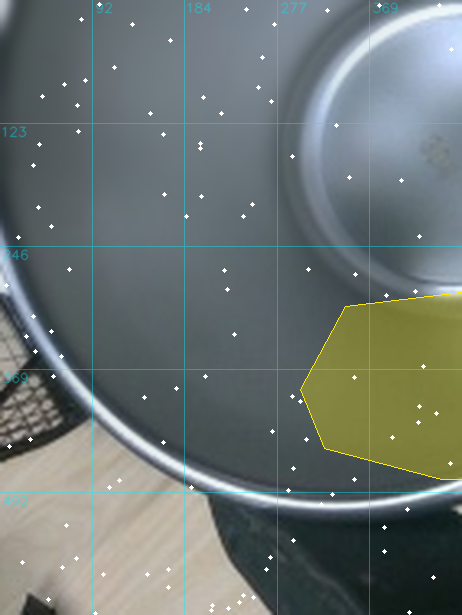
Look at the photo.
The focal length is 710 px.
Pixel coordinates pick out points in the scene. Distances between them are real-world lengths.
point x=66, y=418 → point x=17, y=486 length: 6.9 centimetres
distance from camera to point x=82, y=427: 38.9 centimetres
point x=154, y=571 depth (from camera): 37.4 centimetres
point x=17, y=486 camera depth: 41.7 centimetres
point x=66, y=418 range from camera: 37.9 centimetres
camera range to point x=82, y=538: 39.7 centimetres
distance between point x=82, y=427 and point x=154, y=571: 8.0 centimetres
